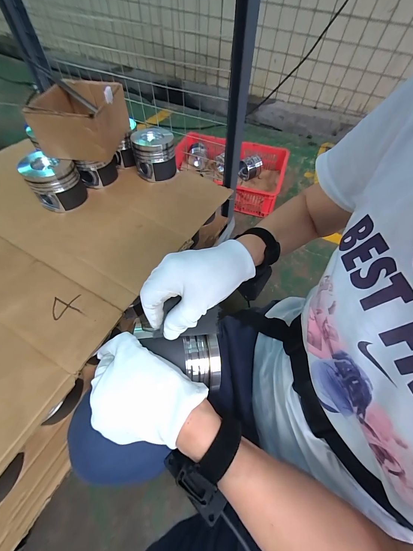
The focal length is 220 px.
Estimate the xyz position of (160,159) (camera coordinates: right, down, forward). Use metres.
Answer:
(-0.121, -0.306, 0.591)

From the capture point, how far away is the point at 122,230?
0.524m

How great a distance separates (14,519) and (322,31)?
230.3 centimetres

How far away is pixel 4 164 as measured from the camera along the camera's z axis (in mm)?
611

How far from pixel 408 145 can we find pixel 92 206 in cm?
59.1

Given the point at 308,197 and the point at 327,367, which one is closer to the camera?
the point at 327,367

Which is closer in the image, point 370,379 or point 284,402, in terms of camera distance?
point 370,379

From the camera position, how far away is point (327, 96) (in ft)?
5.330

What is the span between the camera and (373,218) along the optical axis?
201mm

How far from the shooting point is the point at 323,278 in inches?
9.20

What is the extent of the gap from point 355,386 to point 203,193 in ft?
1.848

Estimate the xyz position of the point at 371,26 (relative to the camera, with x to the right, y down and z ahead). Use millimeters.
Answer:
(981, -1479, 1335)

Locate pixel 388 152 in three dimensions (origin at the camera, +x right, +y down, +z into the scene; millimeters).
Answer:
(165, -112, 204)

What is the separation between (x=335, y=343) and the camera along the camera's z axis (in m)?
0.206

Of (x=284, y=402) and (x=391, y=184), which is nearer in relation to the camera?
(x=391, y=184)

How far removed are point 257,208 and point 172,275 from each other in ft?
3.295

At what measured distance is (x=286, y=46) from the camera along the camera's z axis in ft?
5.034

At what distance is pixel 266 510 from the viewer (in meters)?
0.175

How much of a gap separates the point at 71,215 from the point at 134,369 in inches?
19.32

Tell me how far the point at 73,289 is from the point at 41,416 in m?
0.205

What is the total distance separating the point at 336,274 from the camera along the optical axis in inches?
8.51

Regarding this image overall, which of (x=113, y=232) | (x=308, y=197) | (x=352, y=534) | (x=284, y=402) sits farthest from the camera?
(x=113, y=232)

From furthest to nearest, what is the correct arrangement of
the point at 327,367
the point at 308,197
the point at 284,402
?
the point at 308,197, the point at 284,402, the point at 327,367
